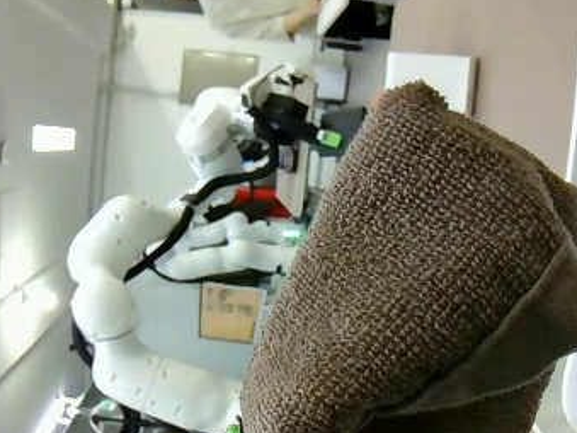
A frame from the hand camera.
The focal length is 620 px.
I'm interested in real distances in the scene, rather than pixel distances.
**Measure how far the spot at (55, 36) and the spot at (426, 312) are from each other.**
About 15.6 ft

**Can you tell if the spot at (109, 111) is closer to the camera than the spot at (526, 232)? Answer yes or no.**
No

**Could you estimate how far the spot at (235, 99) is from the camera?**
About 3.8 ft

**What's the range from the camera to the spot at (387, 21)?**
About 7.2 ft

